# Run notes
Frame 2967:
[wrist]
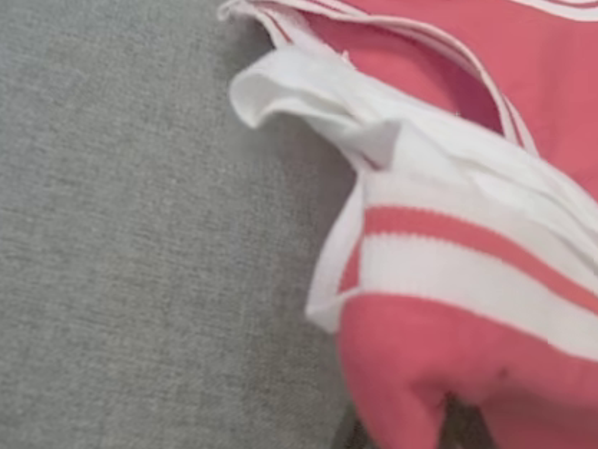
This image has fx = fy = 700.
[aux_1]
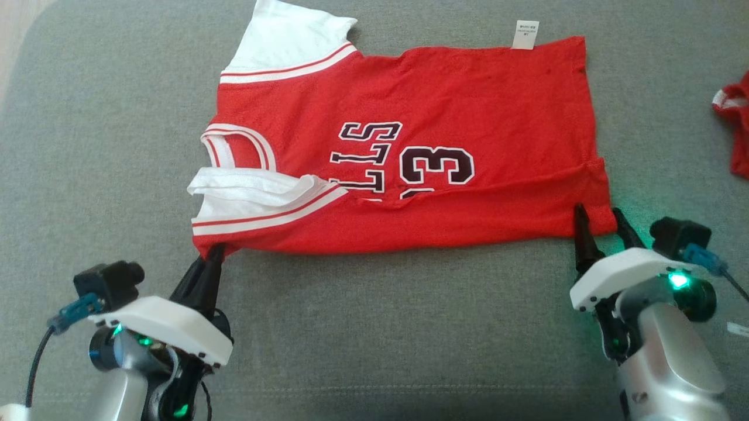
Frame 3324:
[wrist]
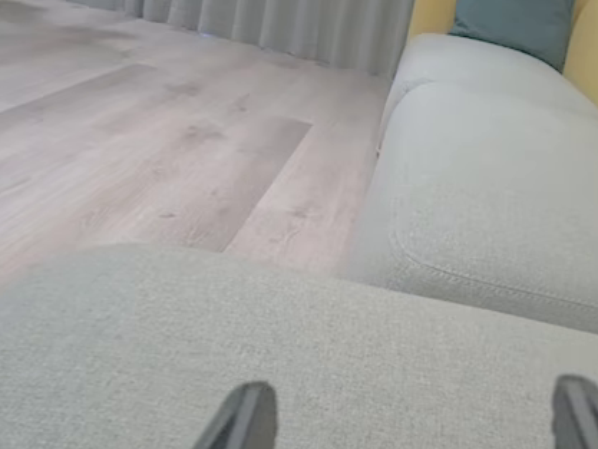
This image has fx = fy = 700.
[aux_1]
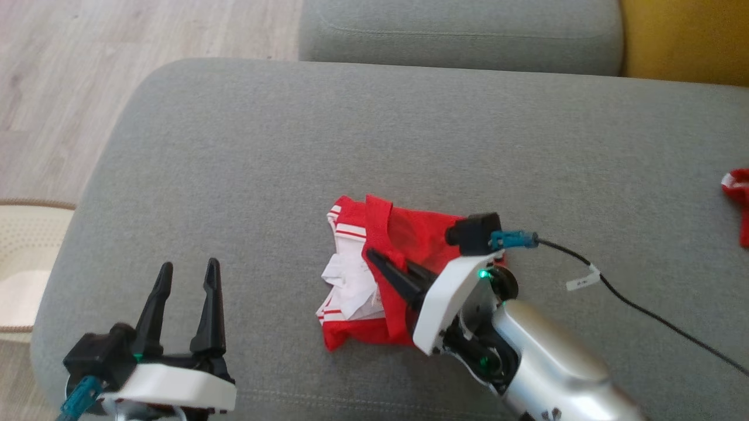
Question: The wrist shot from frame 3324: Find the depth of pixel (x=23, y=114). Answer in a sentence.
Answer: The z-distance from the camera to pixel (x=23, y=114) is 202.6 cm.

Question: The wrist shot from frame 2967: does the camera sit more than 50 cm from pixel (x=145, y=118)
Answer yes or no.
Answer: No.

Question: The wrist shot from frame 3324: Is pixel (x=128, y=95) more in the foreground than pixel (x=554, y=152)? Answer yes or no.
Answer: No.

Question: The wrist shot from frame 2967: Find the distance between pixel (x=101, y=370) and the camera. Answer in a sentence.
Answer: Along the camera's viewing axis, pixel (x=101, y=370) is 14.7 cm out.

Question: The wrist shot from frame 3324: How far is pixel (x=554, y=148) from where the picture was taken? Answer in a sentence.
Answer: Pixel (x=554, y=148) is at a depth of 111.8 cm.

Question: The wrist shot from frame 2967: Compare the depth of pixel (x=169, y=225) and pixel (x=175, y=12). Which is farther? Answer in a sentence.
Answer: Of pixel (x=169, y=225) and pixel (x=175, y=12), the one sitting further away is pixel (x=175, y=12).

